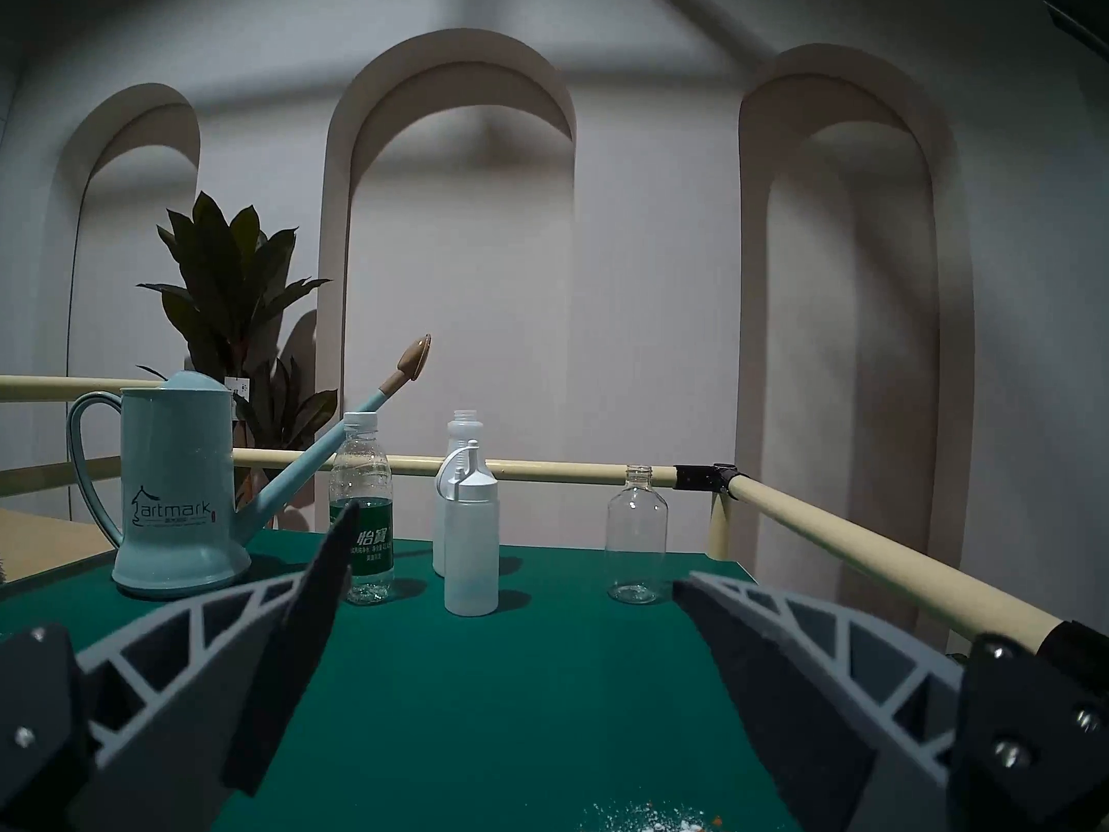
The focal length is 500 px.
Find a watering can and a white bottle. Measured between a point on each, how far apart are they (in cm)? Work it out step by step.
Watering can: at (183, 533), depth ≈ 46.4 cm
White bottle: at (467, 487), depth ≈ 45.2 cm
Difference in the image plane ≈ 28.7 cm
Depth difference = 46.4 − 45.2 = 1.2 cm
Distance = √(difference in the image plane² + depth difference²) = √(28.7² + 1.2²) = 28.7 cm
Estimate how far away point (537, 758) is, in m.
0.270
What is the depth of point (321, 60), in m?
1.506
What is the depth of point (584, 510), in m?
1.508
